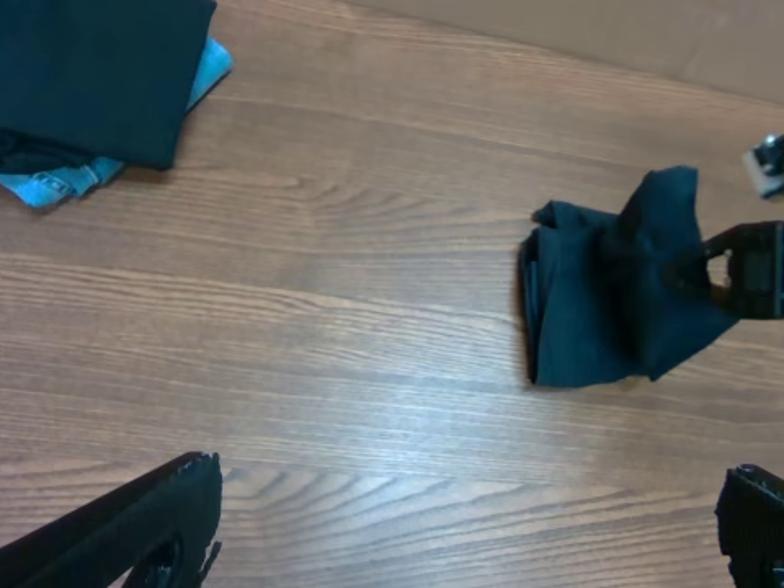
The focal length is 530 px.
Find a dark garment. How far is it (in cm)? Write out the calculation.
Location: (619, 327)
Edges: (596, 211), (640, 375)
Size in the image = sqrt((640 - 596)**2 + (375 - 211)**2) = 170 px
Real size ~ 18.2 cm
Distance from the camera = focal length * real size / size in the image = 530 * 18.2 / 170 = 56.7 cm
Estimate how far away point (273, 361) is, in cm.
47.3
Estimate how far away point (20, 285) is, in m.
0.445
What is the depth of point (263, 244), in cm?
50.9
